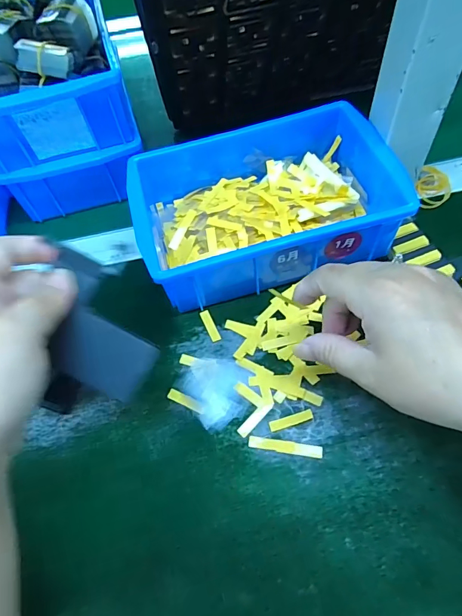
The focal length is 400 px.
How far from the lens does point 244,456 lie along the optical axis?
260 mm

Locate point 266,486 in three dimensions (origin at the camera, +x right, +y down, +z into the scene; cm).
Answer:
(2.2, 11.3, 25.0)

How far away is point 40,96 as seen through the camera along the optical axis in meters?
0.303

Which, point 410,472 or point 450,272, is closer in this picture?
point 410,472

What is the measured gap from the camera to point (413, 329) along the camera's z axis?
7.14 inches

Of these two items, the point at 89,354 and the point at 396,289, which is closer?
the point at 396,289

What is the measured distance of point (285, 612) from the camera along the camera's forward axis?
0.707 feet

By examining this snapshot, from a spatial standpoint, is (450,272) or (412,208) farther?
(450,272)

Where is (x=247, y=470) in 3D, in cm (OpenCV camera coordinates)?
(1.1, 10.5, 25.6)

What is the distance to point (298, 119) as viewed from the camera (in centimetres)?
34.7

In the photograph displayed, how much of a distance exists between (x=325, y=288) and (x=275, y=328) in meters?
0.095

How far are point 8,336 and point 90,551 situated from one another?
14.8 centimetres

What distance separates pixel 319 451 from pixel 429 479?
0.068 meters

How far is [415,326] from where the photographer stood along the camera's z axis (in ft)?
0.596

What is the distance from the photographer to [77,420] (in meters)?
0.284

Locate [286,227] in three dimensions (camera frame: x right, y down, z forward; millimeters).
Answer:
(45, -66, 325)

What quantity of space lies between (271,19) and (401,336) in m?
0.275

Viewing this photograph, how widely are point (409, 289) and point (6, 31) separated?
1.241ft

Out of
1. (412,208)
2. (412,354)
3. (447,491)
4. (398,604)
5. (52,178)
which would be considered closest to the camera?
(412,354)

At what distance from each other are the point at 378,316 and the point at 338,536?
13.6cm

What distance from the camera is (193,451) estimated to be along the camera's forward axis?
0.265 meters

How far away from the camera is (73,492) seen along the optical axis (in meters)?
0.255

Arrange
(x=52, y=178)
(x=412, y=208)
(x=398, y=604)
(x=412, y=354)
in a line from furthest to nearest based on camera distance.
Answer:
(x=52, y=178) > (x=412, y=208) > (x=398, y=604) > (x=412, y=354)
